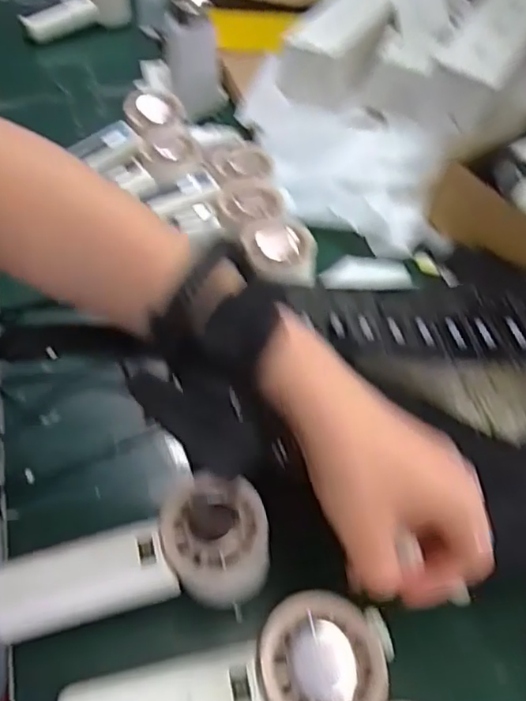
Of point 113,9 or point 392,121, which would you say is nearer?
point 392,121

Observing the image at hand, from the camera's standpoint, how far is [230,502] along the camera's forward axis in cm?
35.4

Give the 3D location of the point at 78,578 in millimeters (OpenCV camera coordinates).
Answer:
(-100, 122, 336)

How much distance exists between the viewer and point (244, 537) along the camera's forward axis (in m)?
0.344

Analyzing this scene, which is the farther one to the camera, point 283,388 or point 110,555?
point 110,555

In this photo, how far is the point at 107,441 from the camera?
43.1cm

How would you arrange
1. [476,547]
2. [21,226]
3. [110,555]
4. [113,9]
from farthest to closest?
[113,9], [110,555], [476,547], [21,226]

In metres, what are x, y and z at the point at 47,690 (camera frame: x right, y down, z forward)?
(-0.116, 0.181, 0.337)

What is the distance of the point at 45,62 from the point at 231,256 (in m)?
0.711

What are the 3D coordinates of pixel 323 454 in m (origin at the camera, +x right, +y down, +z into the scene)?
(0.025, 0.044, 0.273)

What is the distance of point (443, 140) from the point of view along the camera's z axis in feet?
1.973

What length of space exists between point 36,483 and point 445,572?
0.258 meters

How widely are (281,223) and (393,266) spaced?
0.321 ft

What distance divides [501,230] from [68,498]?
0.390 metres

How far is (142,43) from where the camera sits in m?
0.847

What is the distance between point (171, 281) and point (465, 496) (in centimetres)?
16.1

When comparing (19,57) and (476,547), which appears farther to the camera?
(19,57)

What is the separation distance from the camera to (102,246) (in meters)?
0.267

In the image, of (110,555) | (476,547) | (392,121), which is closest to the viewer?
(476,547)

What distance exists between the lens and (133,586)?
339mm

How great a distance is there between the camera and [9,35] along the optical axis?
813 millimetres

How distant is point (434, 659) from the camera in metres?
0.384

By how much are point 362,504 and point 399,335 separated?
166 millimetres
